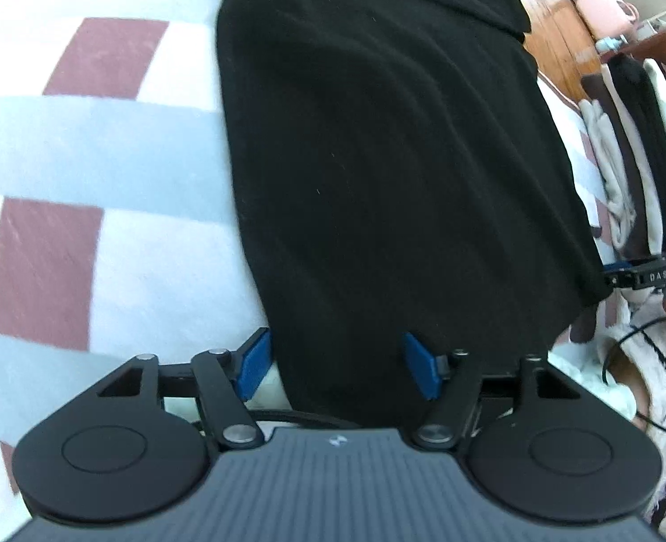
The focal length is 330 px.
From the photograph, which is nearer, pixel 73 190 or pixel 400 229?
pixel 73 190

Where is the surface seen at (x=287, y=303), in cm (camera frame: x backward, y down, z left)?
(-15.7, 1.5, 2.2)

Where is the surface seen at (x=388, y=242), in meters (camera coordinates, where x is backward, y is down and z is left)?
(-0.183, -0.016, -0.031)

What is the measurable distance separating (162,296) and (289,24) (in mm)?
172

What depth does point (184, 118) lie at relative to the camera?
14.8 cm

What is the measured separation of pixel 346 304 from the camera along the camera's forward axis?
169 millimetres

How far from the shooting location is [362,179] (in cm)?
17.8

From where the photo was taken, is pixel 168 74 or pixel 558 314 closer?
pixel 168 74

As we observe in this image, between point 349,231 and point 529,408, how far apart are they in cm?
12.7

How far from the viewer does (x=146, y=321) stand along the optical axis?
13.4 cm

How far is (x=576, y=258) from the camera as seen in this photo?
0.824 feet

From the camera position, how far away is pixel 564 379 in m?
0.076

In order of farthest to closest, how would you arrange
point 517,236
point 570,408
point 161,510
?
point 517,236 → point 570,408 → point 161,510

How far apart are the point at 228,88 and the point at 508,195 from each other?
0.702ft

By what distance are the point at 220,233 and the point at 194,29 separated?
0.135 meters

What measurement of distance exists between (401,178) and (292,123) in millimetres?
71

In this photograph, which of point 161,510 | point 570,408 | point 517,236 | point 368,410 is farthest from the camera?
point 517,236

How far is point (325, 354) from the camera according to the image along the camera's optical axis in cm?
16.1

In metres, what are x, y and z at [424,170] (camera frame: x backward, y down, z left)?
(-0.198, -0.064, -0.058)

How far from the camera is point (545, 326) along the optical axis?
0.765 ft

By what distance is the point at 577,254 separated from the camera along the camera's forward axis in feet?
0.822

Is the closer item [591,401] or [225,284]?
[591,401]

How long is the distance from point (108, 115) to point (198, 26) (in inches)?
3.22
